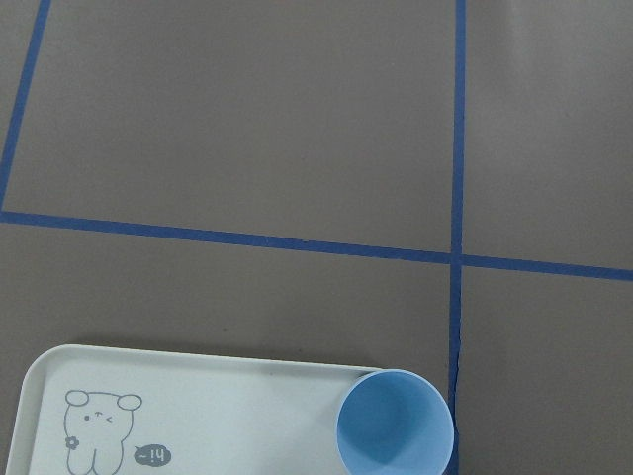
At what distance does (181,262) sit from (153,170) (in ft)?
0.29

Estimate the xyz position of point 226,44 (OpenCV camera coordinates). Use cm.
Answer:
(-8.6, -18.6, 43.7)

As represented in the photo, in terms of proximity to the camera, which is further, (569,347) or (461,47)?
(461,47)

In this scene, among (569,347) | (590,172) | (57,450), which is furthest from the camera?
(590,172)

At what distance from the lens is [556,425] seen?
0.38 metres

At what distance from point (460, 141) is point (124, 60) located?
0.32 m

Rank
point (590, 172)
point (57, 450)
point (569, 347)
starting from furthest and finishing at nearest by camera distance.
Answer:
1. point (590, 172)
2. point (569, 347)
3. point (57, 450)

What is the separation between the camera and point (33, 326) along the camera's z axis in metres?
0.38

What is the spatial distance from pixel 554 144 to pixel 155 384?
41.3 centimetres

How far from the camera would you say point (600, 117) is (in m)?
0.44

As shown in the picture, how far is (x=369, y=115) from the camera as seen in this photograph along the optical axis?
0.43 meters

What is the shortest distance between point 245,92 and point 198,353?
238mm

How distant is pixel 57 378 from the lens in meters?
0.37

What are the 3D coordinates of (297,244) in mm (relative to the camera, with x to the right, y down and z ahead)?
(-17, 4, 400)

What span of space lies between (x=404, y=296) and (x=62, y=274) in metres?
0.29

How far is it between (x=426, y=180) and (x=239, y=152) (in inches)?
6.74

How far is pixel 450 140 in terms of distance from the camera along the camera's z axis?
428 millimetres

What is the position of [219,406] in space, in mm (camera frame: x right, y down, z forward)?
(-78, 132, 367)

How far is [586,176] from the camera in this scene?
0.43m

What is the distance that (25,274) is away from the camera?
38.3 cm

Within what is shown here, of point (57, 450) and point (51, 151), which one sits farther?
point (51, 151)

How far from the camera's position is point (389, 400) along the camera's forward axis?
0.37 m

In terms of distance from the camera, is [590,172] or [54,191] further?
[590,172]
